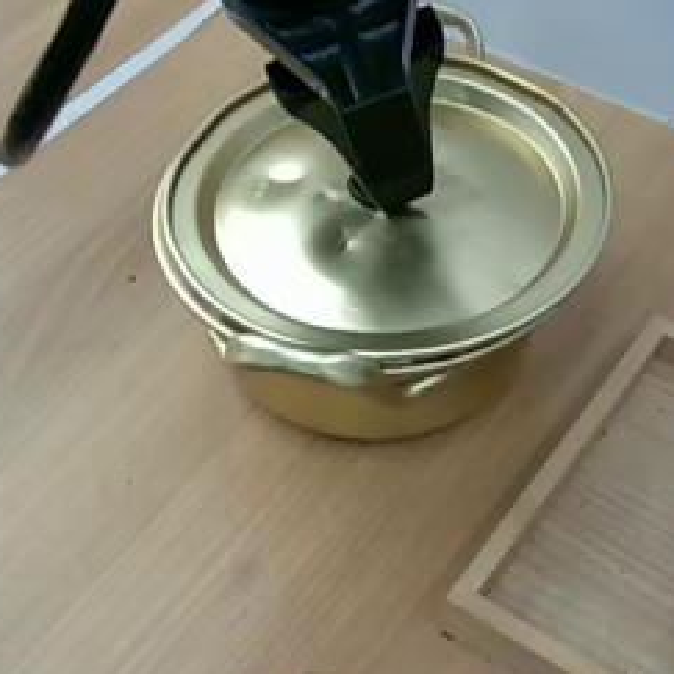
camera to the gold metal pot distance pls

Its depth is about 37.5 centimetres.

